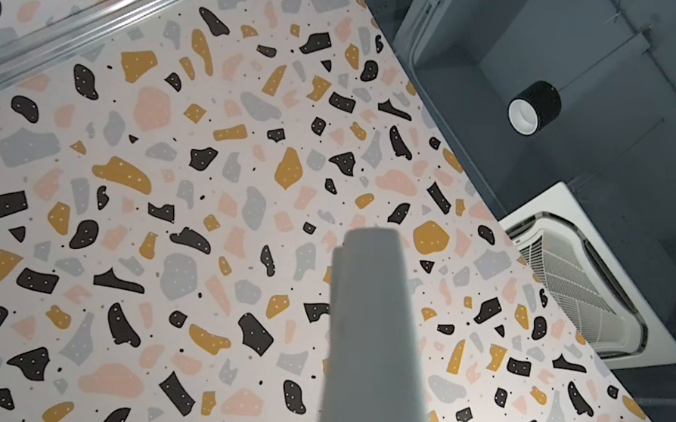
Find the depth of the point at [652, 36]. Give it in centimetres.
250.8 centimetres
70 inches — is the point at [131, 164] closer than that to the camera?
Yep
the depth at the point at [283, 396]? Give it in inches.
27.7 inches
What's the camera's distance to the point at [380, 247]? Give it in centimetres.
8.8 centimetres
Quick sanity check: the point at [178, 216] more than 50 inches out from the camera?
Nope
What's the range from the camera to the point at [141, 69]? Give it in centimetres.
76.9 centimetres
